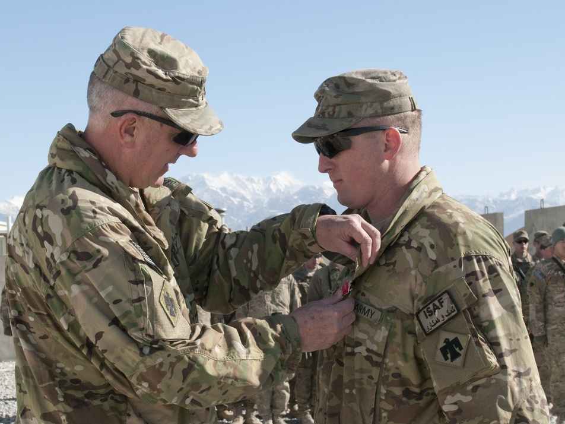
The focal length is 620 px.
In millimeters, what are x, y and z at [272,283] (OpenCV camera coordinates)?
(-53, 389, 3379)

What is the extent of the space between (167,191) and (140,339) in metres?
1.22

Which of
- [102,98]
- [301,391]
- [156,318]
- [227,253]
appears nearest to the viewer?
[156,318]

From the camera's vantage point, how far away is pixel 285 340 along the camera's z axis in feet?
8.55

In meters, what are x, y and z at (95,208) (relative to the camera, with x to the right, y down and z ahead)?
(-0.73, -0.02, 2.42)

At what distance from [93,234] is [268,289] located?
1.33 meters

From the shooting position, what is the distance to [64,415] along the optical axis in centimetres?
251

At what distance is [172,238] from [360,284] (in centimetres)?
99

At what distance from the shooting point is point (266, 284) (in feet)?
11.1

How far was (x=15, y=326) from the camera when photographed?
263cm

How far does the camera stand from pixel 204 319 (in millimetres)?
9116

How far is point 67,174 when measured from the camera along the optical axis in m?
2.58

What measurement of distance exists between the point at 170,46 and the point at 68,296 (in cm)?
120

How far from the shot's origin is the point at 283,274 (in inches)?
133

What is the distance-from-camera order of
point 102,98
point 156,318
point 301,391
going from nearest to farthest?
1. point 156,318
2. point 102,98
3. point 301,391

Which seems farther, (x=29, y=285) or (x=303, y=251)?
(x=303, y=251)

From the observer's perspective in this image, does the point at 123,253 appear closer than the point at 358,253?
Yes

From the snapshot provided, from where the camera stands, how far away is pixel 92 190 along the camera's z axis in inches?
100

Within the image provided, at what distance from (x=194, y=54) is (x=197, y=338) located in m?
1.30

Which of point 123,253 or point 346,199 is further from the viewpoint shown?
point 346,199

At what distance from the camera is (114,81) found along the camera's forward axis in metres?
2.67

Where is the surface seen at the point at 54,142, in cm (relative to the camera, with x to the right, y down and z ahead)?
(-100, -30, 272)

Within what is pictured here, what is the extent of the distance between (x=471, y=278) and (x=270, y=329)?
0.85 meters
